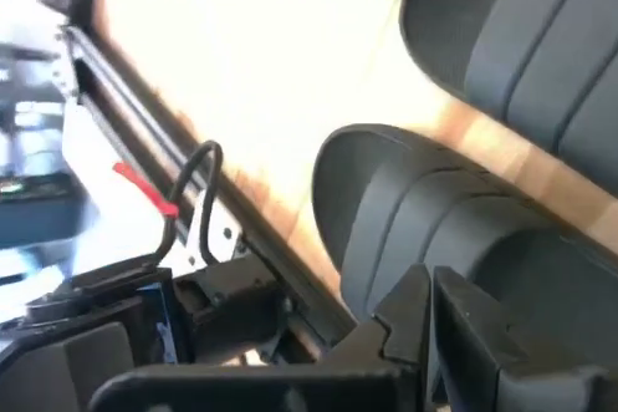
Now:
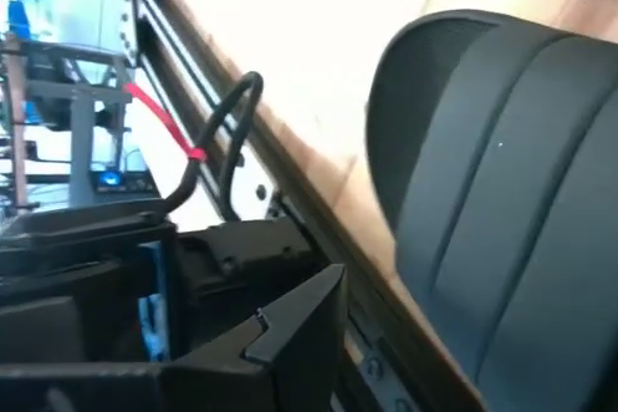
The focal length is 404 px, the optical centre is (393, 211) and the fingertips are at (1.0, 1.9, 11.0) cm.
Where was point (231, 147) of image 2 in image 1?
[204, 204]
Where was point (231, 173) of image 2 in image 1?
[207, 227]
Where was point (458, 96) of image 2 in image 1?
[373, 198]
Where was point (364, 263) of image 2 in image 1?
[316, 283]
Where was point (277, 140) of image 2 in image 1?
[234, 185]
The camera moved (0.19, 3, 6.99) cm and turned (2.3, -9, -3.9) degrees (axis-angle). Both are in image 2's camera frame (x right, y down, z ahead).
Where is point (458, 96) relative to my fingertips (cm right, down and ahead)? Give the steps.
In image 1: (373, 198)
Lens distortion: small
With the camera's turn undone = (373, 198) rotated by (-2.3, 9, 3.9) degrees = (437, 215)
Disparity in y = 215 - 96 = 119 px
Pixels from centre = 215 - 211 = 4 px
Depth = (focal length * move down - pixels from centre * move ahead) / disparity = (404 * 3 - 4 * 6.99) / 119 = (1212 - 27.96) / 119 = 1184.04 / 119 = 9.9 cm
Right of the camera = (x - centre x) * depth / focal length = (458 - 393) * 9.9 / 404 = 1.6 cm
Down from the camera = (y - centre y) * depth / focal length = (96 - 211) * 9.9 / 404 = -2.8 cm
From the fingertips = (right, down, depth) - fingertips = (1.6, -2.8, 9.9) - (1.0, 1.9, 11.0) = (0.6, -4.7, -1.1) cm
Between the fingers? no
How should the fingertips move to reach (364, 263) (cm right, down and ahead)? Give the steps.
In image 1: (316, 283)
Lens distortion: small
With the camera's turn undone = (316, 283) rotated by (-2.3, 9, 3.9) degrees = (375, 295)
Disparity in y = 295 - 263 = 32 px
Pixels from centre = 295 - 211 = 84 px
Depth = (focal length * move down - pixels from centre * move ahead) / disparity = (404 * 3 - 84 * 6.99) / 32 = (1212 - 587.16) / 32 = 624.84 / 32 = 19.5 cm
Right of the camera = (x - centre x) * depth / focal length = (364 - 393) * 19.5 / 404 = -1.4 cm
Down from the camera = (y - centre y) * depth / focal length = (263 - 211) * 19.5 / 404 = 2.5 cm
From the fingertips = (right, down, depth) - fingertips = (-1.4, 2.5, 19.5) - (1.0, 1.9, 11.0) = (-2.4, 0.6, 8.5) cm
Between the fingers? no
